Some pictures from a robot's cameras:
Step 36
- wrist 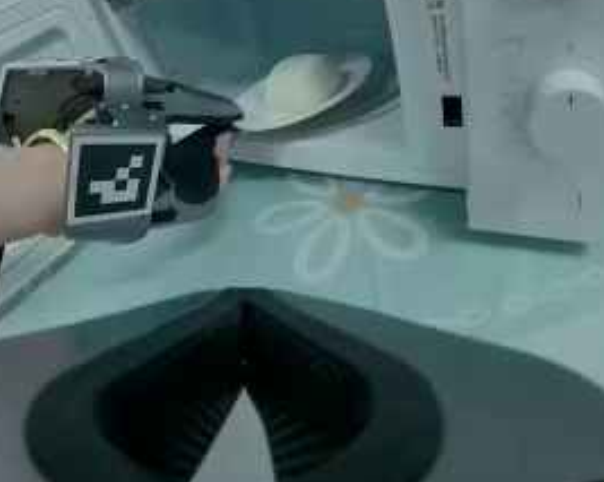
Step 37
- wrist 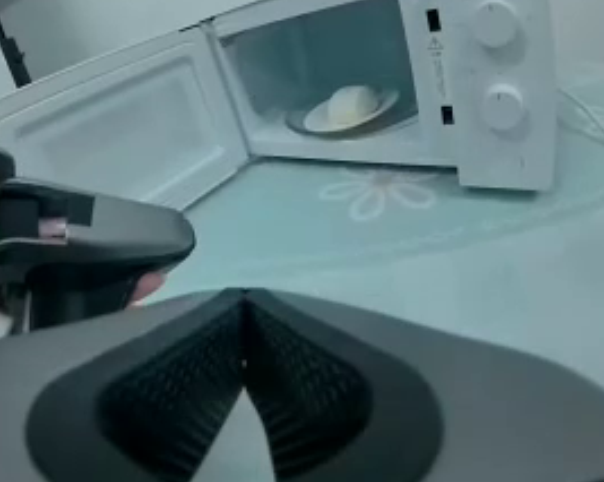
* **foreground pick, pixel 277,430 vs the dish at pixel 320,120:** pixel 277,430
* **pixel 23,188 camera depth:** 129 millimeters
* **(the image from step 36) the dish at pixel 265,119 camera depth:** 296 millimeters
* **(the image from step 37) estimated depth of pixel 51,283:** 152 millimeters
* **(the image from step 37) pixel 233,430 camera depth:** 246 millimeters
